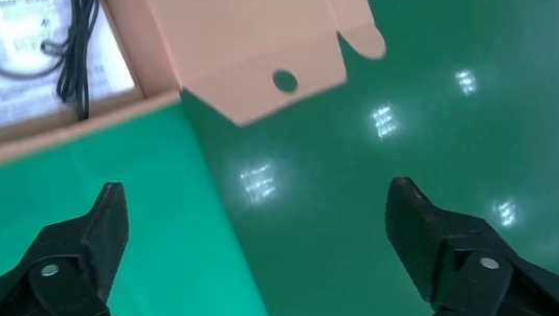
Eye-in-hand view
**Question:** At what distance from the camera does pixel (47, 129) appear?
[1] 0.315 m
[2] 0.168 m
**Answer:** [1]

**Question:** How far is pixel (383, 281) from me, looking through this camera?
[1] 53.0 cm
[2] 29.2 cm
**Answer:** [1]

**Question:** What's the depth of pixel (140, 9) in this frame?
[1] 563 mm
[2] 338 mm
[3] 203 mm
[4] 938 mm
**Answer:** [2]

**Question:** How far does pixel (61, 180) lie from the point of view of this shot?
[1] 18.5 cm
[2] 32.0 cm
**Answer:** [2]

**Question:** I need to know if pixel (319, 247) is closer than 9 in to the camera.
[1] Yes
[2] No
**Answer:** [2]

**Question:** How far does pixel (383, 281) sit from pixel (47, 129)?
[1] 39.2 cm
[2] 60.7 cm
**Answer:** [1]

